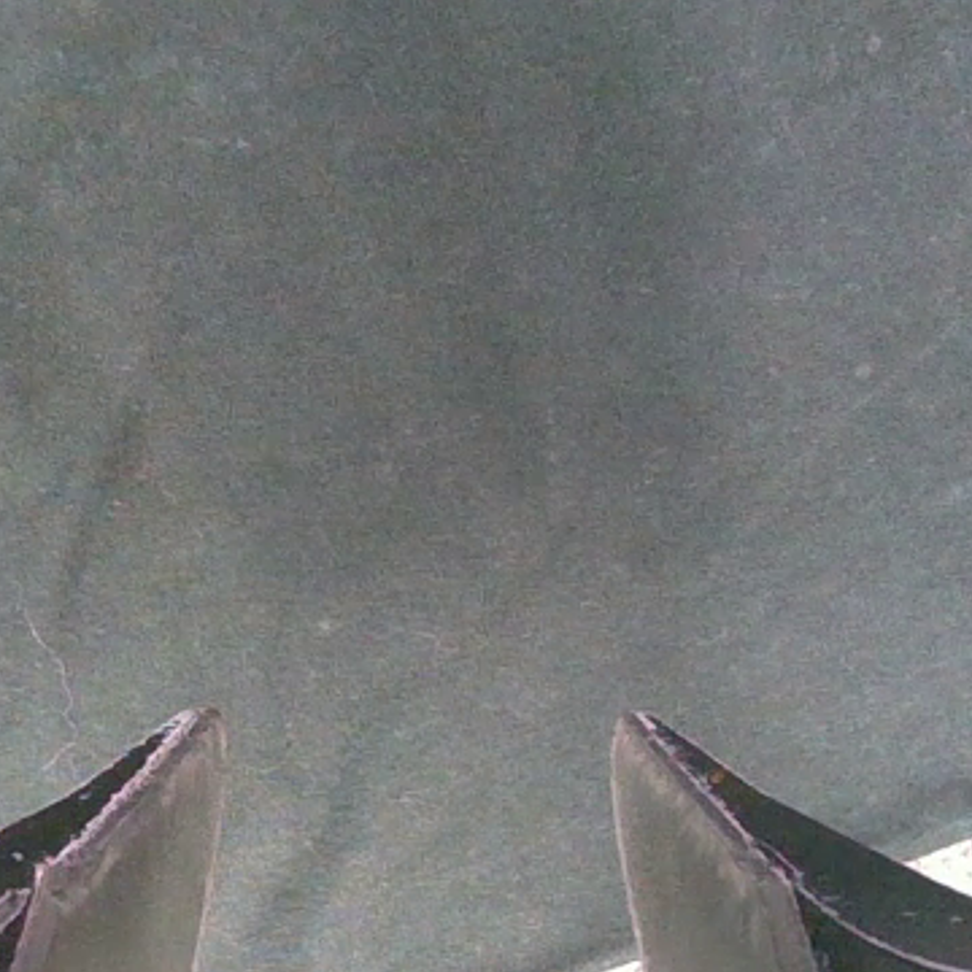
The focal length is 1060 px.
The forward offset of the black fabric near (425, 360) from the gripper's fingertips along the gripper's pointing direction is 4.7 cm.
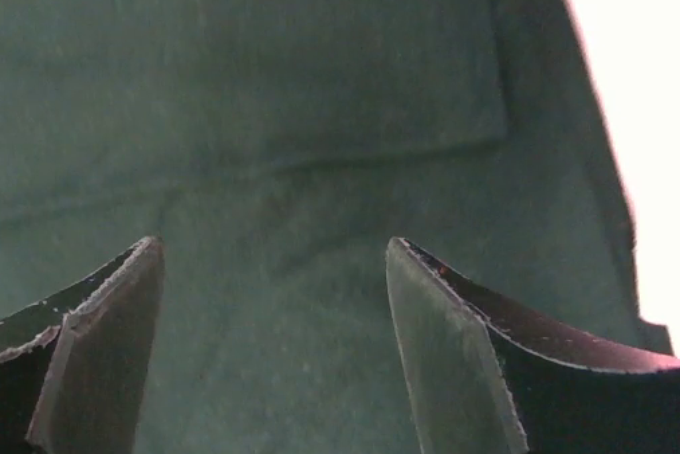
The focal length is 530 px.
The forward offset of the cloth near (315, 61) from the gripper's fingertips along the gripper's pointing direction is 7.3 cm.
